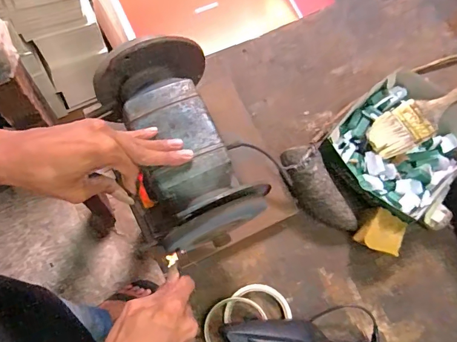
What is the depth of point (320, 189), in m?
0.515
